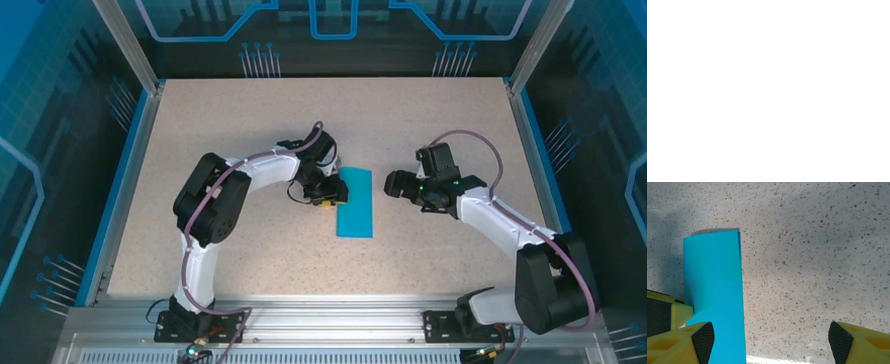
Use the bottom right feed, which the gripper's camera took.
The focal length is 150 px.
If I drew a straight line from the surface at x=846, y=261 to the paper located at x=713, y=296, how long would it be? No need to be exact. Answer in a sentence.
The distance of the surface at x=846, y=261 from the paper located at x=713, y=296 is about 17 centimeters.
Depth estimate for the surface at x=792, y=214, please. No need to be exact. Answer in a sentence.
The camera is separated from the surface at x=792, y=214 by 17 centimeters.
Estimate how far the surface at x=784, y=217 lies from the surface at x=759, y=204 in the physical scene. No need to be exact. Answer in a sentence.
In the real scene, the surface at x=759, y=204 and the surface at x=784, y=217 are separated by 4 centimeters, point to point.
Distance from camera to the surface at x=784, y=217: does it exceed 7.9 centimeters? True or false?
true
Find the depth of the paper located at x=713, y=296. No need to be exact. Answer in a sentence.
Along the camera's viewing axis, the paper located at x=713, y=296 is 21 centimeters out.
